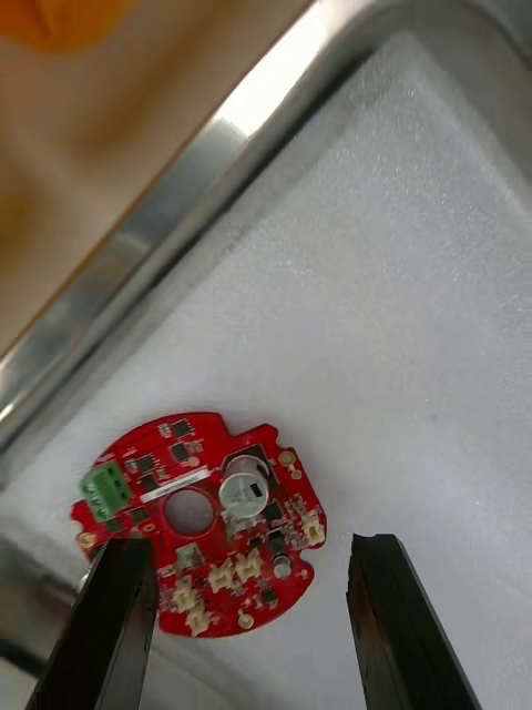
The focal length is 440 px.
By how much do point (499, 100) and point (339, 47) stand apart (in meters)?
0.05

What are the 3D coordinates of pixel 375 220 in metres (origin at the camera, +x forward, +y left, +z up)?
(0.139, -0.038, 0.040)

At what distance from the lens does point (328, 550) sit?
0.18 metres

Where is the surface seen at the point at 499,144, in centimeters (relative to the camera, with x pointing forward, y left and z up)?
(13.0, -7.4, 6.0)

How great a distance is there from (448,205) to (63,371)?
13.4 cm

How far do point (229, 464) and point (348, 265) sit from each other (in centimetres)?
7.9

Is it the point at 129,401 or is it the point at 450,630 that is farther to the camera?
the point at 450,630

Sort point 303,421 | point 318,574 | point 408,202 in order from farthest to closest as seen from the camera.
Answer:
point 318,574 → point 303,421 → point 408,202

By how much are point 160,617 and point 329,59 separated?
194 mm

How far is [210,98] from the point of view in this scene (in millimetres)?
132

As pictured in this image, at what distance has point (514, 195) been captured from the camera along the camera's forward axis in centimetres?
13.7

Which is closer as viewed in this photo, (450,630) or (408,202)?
(408,202)

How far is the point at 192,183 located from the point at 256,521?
0.383 ft

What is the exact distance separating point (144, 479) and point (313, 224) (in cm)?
10.7

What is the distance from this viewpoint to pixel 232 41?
0.13 m

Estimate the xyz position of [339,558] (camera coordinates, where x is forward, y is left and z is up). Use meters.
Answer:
(0.177, -0.034, -0.087)

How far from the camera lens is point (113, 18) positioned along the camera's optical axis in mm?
126

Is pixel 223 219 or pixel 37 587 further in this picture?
pixel 37 587

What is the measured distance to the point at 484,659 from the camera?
19.4 centimetres

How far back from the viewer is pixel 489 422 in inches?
6.30

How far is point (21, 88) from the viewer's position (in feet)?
0.43

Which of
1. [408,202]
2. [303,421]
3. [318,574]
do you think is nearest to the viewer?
[408,202]

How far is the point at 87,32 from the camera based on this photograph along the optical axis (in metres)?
0.13
